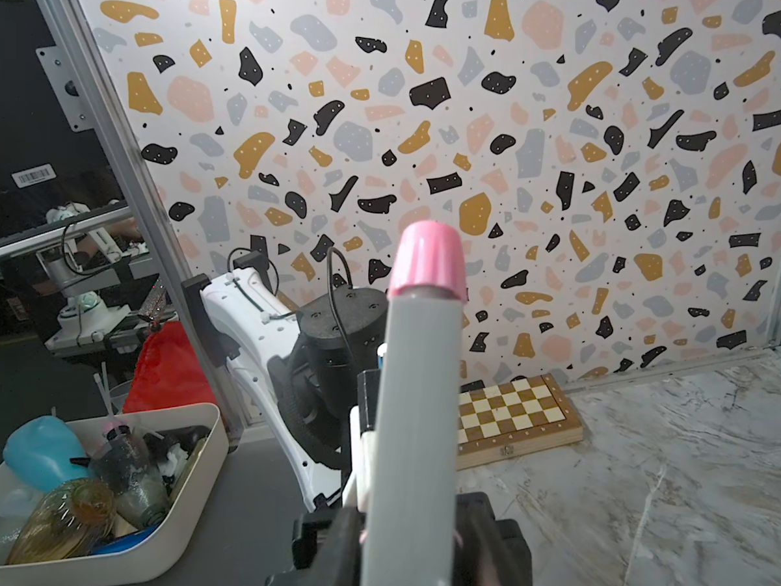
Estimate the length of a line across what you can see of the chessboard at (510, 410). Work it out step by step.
Real span ≈ 11.6 cm
Endpoints: (504, 384), (521, 454)
Span in the image = √((521 - 504)² + (454 - 384)²) = 72 px
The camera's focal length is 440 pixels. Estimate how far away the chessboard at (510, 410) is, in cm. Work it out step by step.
Depth = focal length · real span / span in the image = 440 · 11.6 / 72 = 70.9 cm
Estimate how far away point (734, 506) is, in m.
0.546
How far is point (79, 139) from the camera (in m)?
0.700
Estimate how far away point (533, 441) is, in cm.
65.6
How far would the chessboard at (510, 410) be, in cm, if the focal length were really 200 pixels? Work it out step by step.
Depth = focal length · real span / span in the image = 200 · 11.6 / 72 = 32.2 cm
